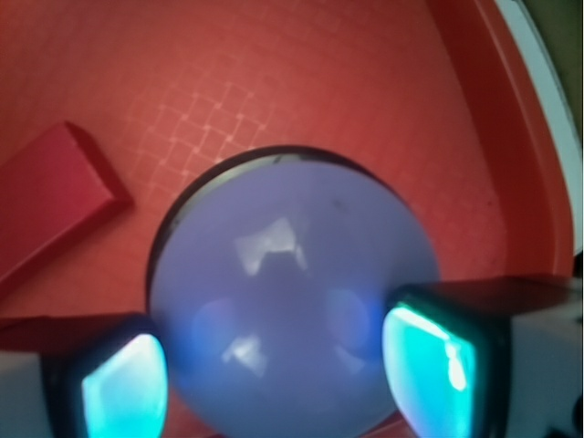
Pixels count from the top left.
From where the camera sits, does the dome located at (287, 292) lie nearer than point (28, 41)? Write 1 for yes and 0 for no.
1
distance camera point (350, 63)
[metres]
0.104
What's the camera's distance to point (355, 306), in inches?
2.6
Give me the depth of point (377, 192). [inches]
2.7
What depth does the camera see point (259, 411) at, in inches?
2.6
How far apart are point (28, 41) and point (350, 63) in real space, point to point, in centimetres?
11.5
